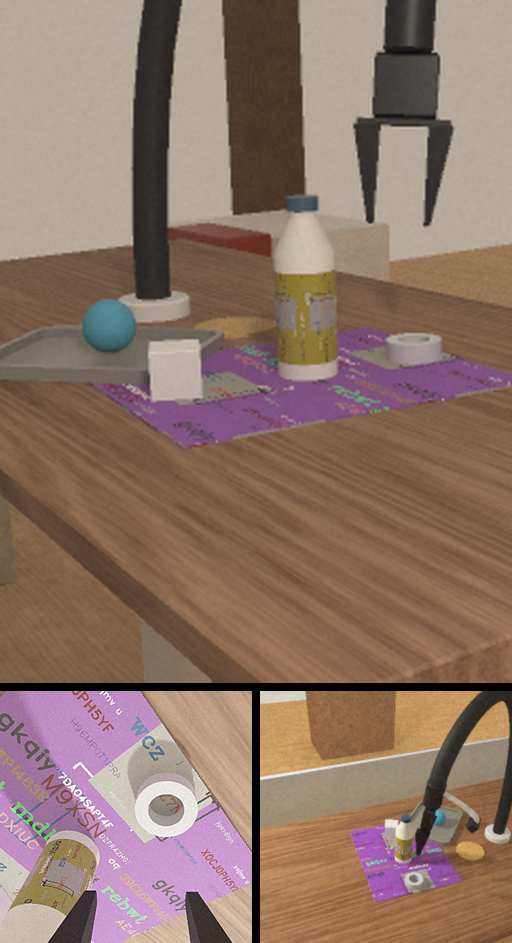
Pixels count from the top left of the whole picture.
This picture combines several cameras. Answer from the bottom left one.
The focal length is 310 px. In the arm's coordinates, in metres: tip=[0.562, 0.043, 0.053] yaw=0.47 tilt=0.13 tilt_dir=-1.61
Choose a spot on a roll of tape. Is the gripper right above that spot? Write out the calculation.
Roll of tape: pixel (166, 822)
Where the gripper would land: (151, 793)
Offset right in the image ~ 0.016 m
Offset up in the image ~ -0.024 m
Image right, in the arm's axes = (cos(yaw), sin(yaw)) = (cos(0.47), sin(0.47)) = (0.892, 0.453)
Image up, in the arm's axes = (-sin(yaw), cos(yaw)) = (-0.453, 0.892)
Move = offset right * image right + offset up * image up = 0.016 * (0.892, 0.453) + (-0.024) * (-0.453, 0.892) = (0.025, -0.014) m
Target = tip + move = (0.562, 0.043) + (0.025, -0.014) = (0.587, 0.029) m
Length of the move = sqrt(0.025**2 + (-0.014)**2) = 0.029 m
Lined up (within 0.02 m)? 0.029 >= 0.02, so no
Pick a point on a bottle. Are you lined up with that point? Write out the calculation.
Bottle: pixel (39, 911)
Where the gripper would land: (151, 793)
Offset right in the image ~ -0.075 m
Offset up in the image ~ -0.046 m
Image right, in the arm's axes = (cos(yaw), sin(yaw)) = (cos(0.47), sin(0.47)) = (0.892, 0.453)
Image up, in the arm's axes = (-sin(yaw), cos(yaw)) = (-0.453, 0.892)
Move = offset right * image right + offset up * image up = -0.075 * (0.892, 0.453) + (-0.046) * (-0.453, 0.892) = (-0.046, -0.075) m
Target = tip + move = (0.562, 0.043) + (-0.046, -0.075) = (0.516, -0.032) m
Length of the move = sqrt((-0.046)**2 + (-0.075)**2) = 0.088 m
Lined up (within 0.02 m)? 0.088 >= 0.02, so no
